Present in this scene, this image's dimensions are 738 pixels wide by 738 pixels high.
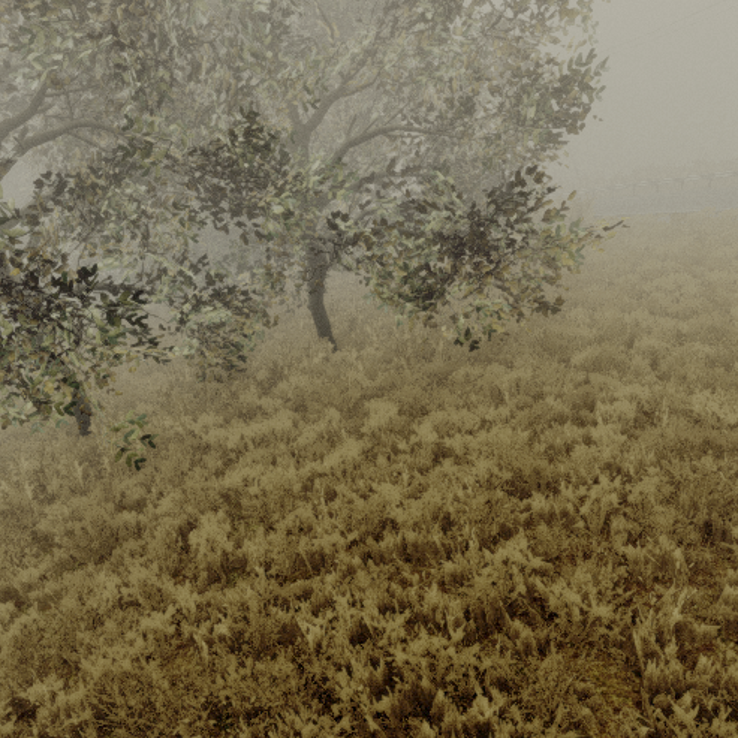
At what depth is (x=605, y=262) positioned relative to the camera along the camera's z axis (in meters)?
16.6

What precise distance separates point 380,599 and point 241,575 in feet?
6.03

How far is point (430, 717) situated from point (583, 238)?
21.9 ft

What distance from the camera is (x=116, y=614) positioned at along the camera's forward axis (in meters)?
4.90

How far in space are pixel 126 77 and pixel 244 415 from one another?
585 centimetres

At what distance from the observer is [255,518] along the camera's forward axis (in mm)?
6384

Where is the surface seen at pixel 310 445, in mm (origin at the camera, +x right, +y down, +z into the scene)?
(-979, 1278, 7741)

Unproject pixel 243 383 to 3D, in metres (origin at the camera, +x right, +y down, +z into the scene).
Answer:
(-2.63, 0.34, 9.73)

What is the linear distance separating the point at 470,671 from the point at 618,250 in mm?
17400

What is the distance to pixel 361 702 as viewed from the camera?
362 cm

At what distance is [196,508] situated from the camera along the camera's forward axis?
20.8ft

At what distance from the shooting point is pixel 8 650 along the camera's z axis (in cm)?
389

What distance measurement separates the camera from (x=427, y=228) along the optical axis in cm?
825

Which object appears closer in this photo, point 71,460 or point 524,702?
point 524,702

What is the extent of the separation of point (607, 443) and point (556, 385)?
1.90 metres

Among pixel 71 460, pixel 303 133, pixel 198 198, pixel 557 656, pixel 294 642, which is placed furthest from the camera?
pixel 303 133

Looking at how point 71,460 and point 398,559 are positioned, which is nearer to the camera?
point 398,559

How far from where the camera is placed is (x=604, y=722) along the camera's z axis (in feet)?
11.1

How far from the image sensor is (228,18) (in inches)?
310

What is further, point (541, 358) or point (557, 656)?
point (541, 358)

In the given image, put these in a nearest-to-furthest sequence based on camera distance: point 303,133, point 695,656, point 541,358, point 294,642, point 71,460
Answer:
point 695,656 → point 294,642 → point 71,460 → point 541,358 → point 303,133

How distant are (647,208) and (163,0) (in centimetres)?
2738

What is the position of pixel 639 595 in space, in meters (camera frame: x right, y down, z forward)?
(2.39, 2.03, 4.37)
